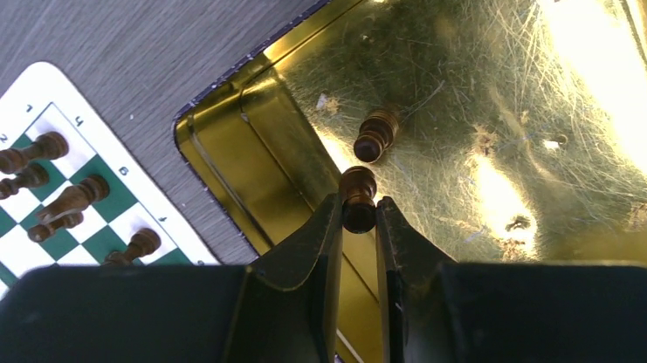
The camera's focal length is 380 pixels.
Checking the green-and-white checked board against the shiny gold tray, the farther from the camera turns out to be the green-and-white checked board.
